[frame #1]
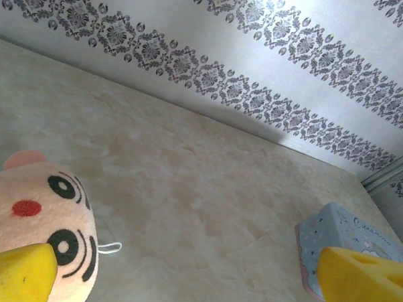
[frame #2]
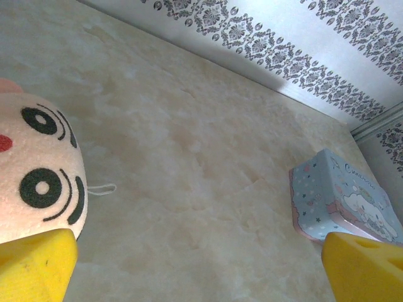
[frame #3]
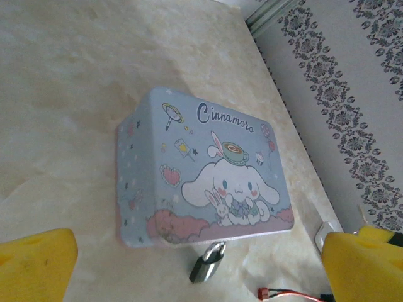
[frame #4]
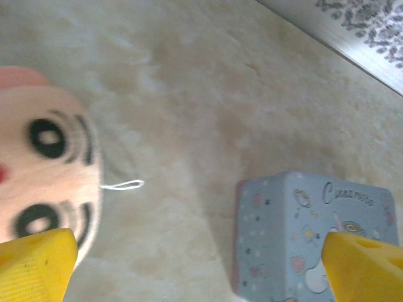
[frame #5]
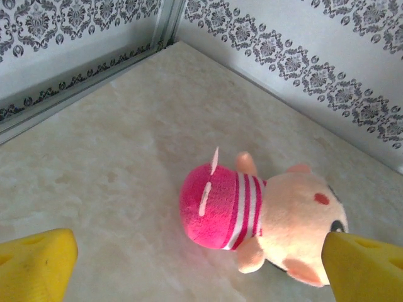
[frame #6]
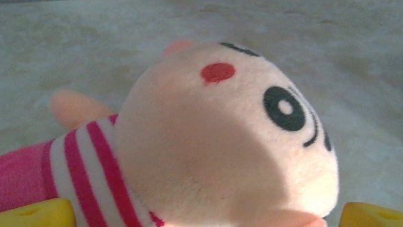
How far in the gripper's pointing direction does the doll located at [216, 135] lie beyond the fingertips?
2.2 centimetres
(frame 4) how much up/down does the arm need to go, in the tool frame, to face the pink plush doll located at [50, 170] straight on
up: 1.0 centimetres
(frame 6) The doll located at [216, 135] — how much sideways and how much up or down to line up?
right: 0.4 centimetres; up: 1.9 centimetres
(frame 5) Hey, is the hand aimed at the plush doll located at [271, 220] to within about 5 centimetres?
nope
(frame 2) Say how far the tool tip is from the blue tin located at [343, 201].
32.4 centimetres
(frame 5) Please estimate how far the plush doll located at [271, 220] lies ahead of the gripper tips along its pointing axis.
11.1 centimetres
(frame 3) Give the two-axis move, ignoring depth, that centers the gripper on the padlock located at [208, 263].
right: 0.9 centimetres; down: 12.8 centimetres
